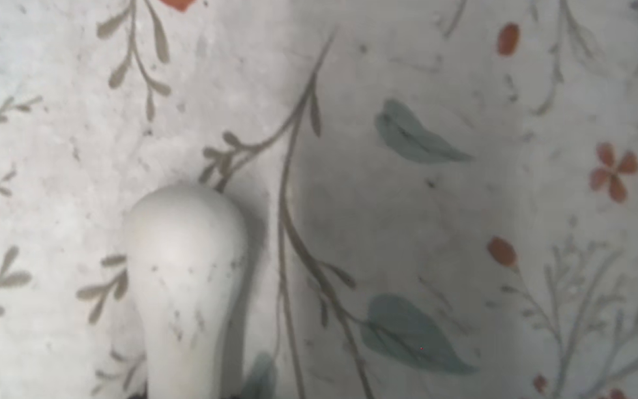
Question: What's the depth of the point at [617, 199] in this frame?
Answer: Roughly 5.5 inches

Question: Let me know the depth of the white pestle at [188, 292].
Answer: Roughly 2.9 inches

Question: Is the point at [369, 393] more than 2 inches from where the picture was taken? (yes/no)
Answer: Yes

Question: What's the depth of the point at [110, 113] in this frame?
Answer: Roughly 3.5 inches

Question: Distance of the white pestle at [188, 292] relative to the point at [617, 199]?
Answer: Roughly 4.6 inches

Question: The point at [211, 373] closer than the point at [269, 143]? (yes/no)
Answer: Yes

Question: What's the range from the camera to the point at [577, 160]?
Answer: Roughly 5.3 inches

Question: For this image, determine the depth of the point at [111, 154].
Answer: Roughly 3.6 inches

